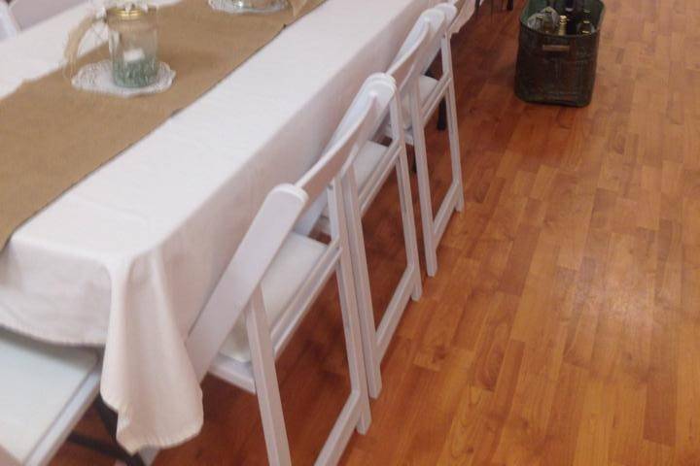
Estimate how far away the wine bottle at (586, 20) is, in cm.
279.3
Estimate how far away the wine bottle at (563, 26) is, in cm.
280.7
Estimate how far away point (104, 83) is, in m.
1.343
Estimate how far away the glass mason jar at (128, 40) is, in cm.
129.0
